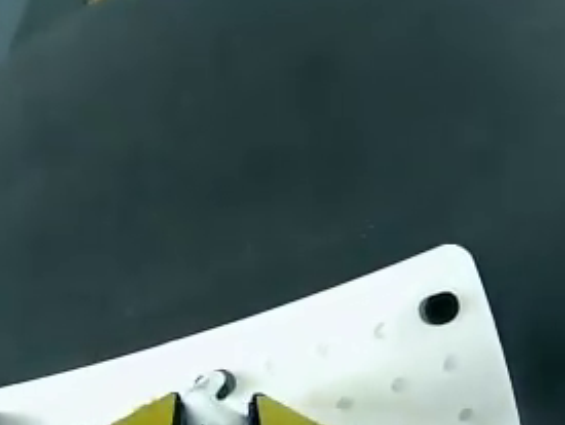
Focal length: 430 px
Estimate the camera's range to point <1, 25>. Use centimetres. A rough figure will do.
Roughly 40 centimetres
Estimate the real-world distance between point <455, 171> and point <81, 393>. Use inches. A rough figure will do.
Roughly 7 inches
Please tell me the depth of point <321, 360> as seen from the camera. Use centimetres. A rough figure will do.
Roughly 14 centimetres
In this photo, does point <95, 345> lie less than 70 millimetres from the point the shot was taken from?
Nope
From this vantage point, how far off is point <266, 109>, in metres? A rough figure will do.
Roughly 0.18 metres
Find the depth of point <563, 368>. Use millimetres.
Roughly 135 millimetres
